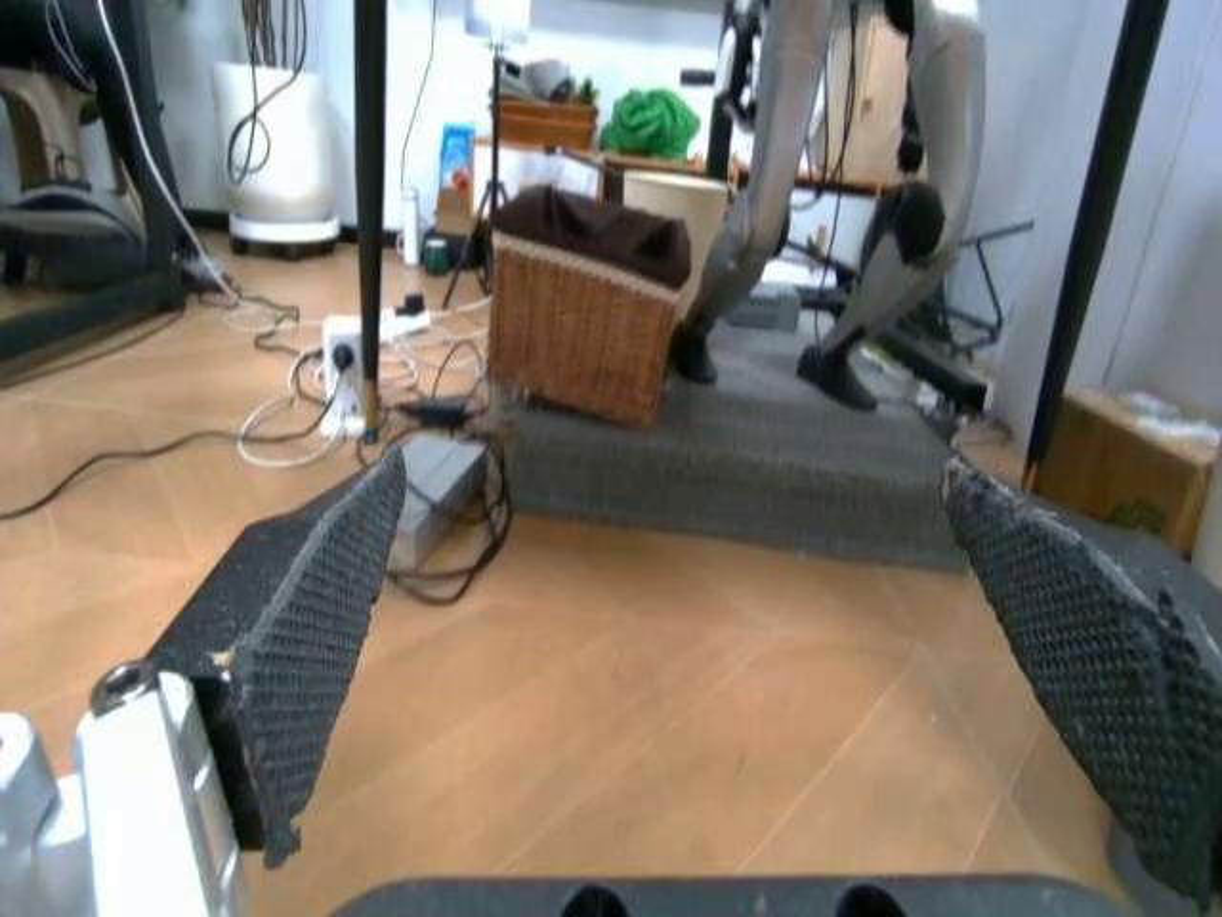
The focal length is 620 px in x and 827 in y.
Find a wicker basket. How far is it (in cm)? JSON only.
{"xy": [583, 325], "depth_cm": 100.2}
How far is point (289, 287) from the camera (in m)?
2.03
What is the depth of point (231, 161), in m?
2.19
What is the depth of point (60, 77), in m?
1.81
